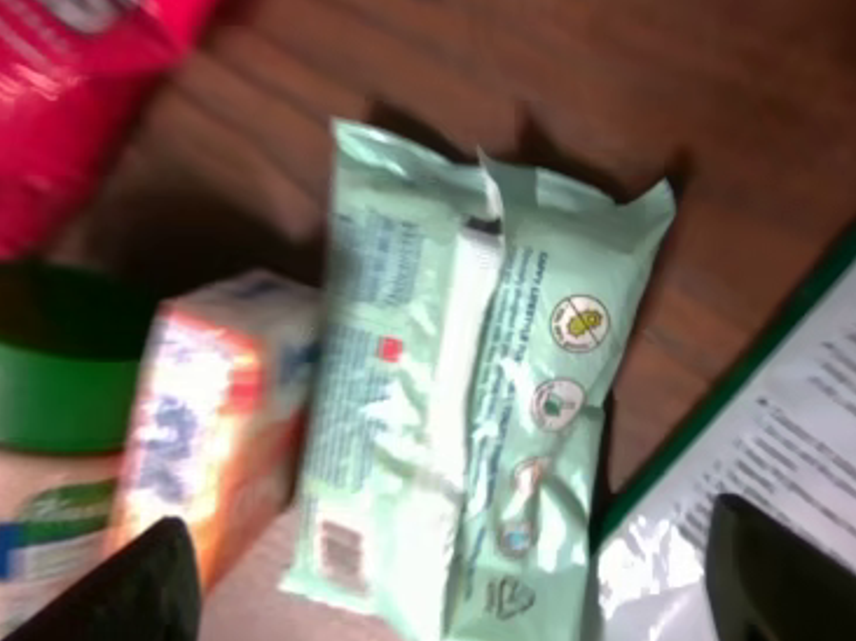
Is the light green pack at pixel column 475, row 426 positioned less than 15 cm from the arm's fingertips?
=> Yes
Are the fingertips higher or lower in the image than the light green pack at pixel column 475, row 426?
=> Lower
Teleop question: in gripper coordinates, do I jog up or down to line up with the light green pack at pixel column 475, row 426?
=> Down
